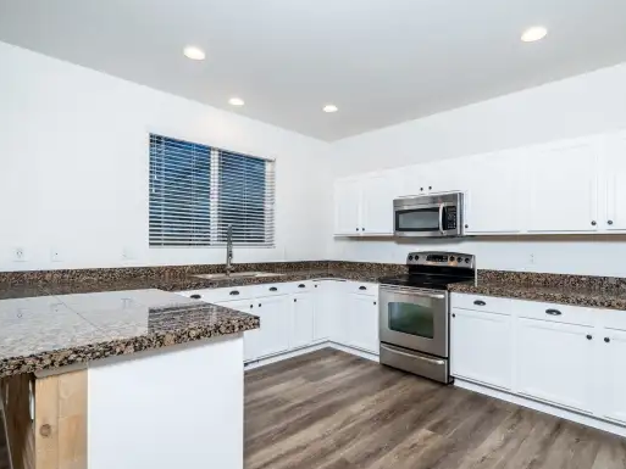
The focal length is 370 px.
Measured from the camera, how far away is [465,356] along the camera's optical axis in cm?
303

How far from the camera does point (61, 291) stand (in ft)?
7.47

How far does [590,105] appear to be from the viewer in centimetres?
289

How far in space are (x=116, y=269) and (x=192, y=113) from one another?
1662mm

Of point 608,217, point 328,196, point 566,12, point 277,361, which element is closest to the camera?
point 566,12

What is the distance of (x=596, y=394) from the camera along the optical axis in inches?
91.9

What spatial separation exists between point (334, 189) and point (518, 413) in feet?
10.0

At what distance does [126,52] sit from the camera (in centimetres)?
280

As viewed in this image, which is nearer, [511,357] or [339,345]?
[511,357]

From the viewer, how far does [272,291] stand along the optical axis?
3677 millimetres

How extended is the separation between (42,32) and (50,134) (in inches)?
28.3

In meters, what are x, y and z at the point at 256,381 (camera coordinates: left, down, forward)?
(0.48, 1.28, 3.24)

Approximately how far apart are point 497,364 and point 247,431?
76.0 inches

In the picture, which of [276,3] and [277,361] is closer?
[276,3]

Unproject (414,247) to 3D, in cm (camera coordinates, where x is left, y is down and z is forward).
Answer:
(-116, 15, 416)

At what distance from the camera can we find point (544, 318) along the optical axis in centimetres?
257

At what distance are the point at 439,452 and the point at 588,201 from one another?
2084 mm

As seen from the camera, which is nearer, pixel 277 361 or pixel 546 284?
pixel 546 284

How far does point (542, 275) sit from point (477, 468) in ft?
5.98

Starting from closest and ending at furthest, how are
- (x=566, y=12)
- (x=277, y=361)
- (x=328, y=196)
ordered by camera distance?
(x=566, y=12) → (x=277, y=361) → (x=328, y=196)

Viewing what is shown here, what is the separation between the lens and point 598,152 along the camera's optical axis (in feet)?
8.60

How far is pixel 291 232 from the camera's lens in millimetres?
4609

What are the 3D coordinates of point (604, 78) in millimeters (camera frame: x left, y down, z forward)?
(-2305, -1232, 2810)
